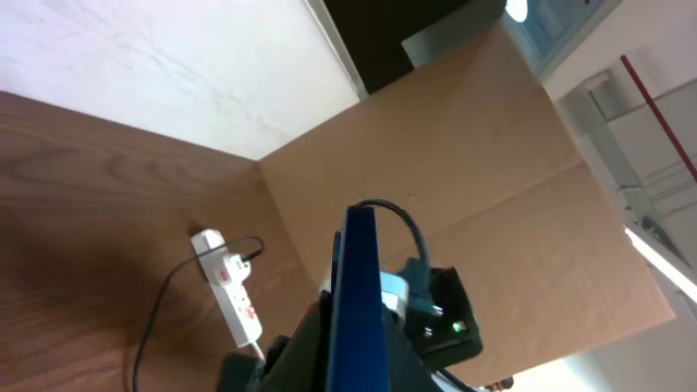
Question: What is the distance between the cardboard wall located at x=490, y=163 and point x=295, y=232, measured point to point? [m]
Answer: Approximately 0.546 metres.

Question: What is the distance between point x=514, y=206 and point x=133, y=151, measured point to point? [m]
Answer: Approximately 0.808 metres.

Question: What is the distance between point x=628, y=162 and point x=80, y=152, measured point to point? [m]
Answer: Approximately 3.082 metres.

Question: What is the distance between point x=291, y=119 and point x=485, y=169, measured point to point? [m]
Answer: Approximately 0.495 metres.

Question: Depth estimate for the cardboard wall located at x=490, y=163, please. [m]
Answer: Approximately 0.870 metres.

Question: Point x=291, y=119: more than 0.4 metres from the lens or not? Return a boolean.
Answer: True

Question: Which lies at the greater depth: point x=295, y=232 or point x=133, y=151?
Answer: Point x=295, y=232.

